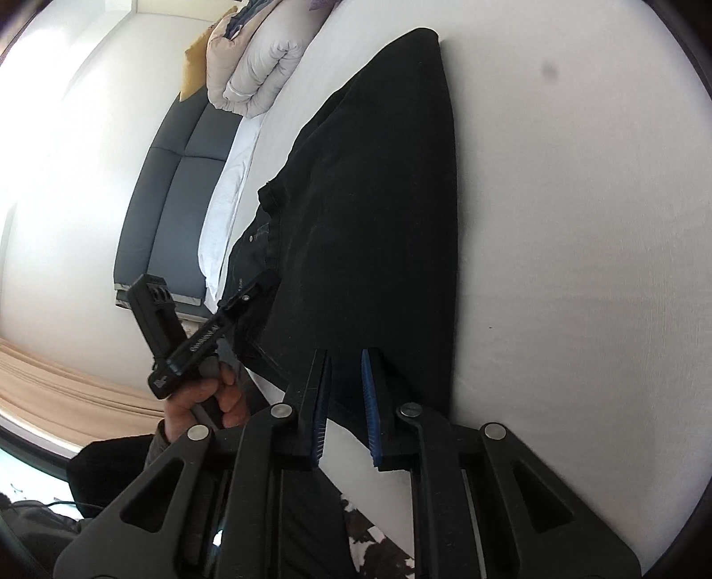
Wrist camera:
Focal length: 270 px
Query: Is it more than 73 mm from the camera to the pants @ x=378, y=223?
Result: yep
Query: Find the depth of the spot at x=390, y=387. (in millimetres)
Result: 94 mm
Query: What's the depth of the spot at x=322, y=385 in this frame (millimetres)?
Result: 97 mm
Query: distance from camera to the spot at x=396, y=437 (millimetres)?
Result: 70 mm
